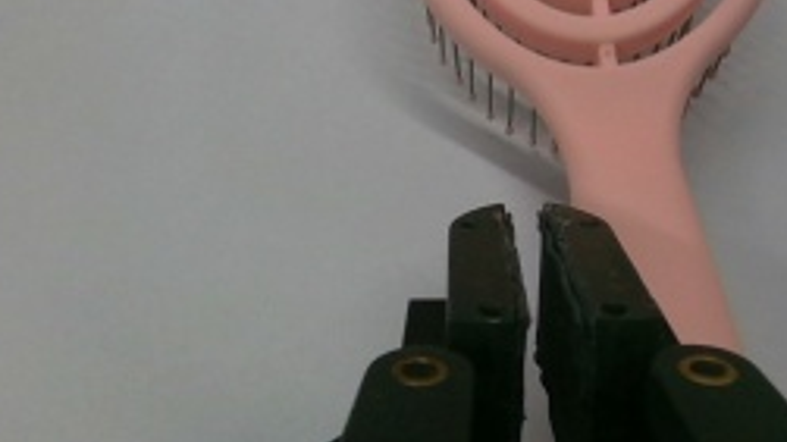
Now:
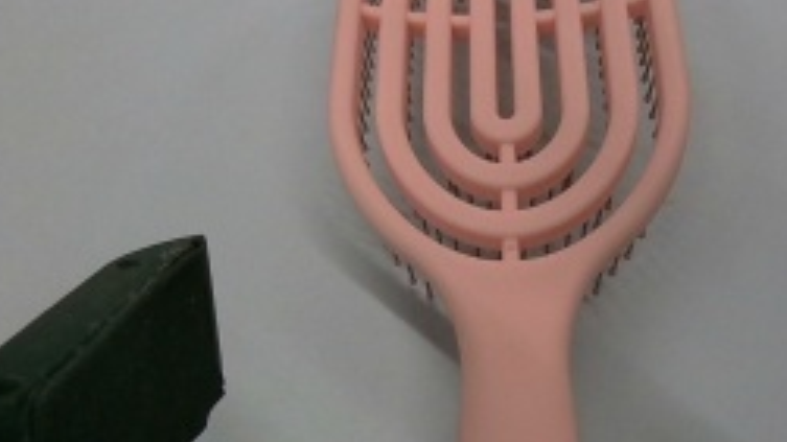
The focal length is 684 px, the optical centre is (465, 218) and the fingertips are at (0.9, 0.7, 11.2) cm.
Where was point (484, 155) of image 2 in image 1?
out of view
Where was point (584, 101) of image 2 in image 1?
out of view
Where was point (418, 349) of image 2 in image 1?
[505, 184]
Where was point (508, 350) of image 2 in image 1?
[617, 148]
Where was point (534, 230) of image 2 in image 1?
[630, 33]
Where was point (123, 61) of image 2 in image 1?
out of view
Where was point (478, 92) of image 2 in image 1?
out of view
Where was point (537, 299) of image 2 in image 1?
[640, 99]
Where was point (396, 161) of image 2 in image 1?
out of view
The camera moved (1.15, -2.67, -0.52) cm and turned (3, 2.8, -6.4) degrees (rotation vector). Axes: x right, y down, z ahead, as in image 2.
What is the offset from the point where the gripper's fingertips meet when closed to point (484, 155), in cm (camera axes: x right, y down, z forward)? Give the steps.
Same point in image 1: out of view, so can't triangulate
Estimated depth ≈ 12.9 cm
Right of the camera = (x - centre x) × depth / focal length = (484 - 465) × 12.9 / 684 = 0.4 cm
Down from the camera = (y - centre y) × depth / focal length = (155 - 218) × 12.9 / 684 = -1.2 cm
From the fingertips = (right, down, depth) - fingertips = (0.4, -1.2, 12.9) - (0.9, 0.7, 11.2) = (-0.5, -1.9, 1.7) cm
Would closing now pinch that exact spot? no
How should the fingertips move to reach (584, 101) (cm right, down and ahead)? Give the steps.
Same point in image 1: out of view, so can't triangulate
Estimated depth ≈ 12.8 cm
Right of the camera = (x - centre x) × depth / focal length = (584 - 465) × 12.8 / 684 = 2.2 cm
Down from the camera = (y - centre y) × depth / focal length = (101 - 218) × 12.8 / 684 = -2.2 cm
From the fingertips = (right, down, depth) - fingertips = (2.2, -2.2, 12.8) - (0.9, 0.7, 11.2) = (1.3, -2.9, 1.6) cm
Would closing now pinch that exact spot? no
